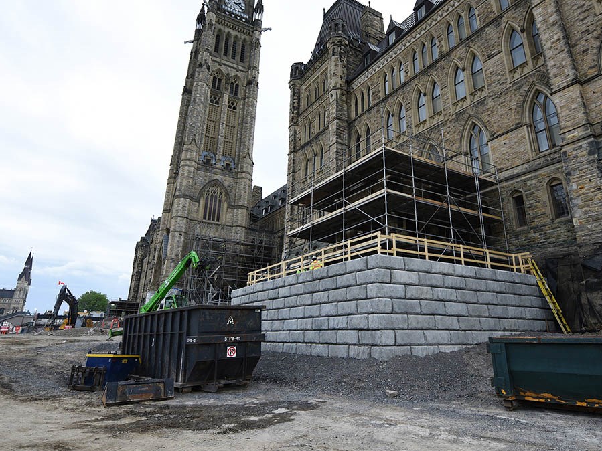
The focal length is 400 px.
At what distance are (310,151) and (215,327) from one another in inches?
911

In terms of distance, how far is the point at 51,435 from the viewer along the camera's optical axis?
6369mm

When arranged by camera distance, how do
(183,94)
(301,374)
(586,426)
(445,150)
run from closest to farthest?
(586,426)
(301,374)
(445,150)
(183,94)

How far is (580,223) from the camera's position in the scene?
13923 millimetres

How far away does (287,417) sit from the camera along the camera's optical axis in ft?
24.8

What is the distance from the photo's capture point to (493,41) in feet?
62.4

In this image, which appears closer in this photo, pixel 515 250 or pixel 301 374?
pixel 301 374

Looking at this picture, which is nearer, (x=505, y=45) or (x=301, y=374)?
(x=301, y=374)

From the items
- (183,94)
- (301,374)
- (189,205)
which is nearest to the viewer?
(301,374)

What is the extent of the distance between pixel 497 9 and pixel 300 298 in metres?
17.2

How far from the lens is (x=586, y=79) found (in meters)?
14.4

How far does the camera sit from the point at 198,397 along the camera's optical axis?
9.96 m

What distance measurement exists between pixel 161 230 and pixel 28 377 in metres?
35.9

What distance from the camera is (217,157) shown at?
170ft

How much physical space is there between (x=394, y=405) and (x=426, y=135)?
16.8m

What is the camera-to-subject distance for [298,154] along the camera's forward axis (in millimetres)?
33250

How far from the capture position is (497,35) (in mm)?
18850

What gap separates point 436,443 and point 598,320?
34.3 feet

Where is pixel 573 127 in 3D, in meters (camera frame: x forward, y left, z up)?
(14.45, -10.28, 3.73)

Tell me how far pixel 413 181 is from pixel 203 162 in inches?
1548

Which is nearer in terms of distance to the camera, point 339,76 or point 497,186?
point 497,186

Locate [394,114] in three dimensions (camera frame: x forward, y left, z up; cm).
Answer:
(2481, -597, 712)

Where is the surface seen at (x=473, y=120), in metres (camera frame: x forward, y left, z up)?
(19.64, -8.76, 5.37)
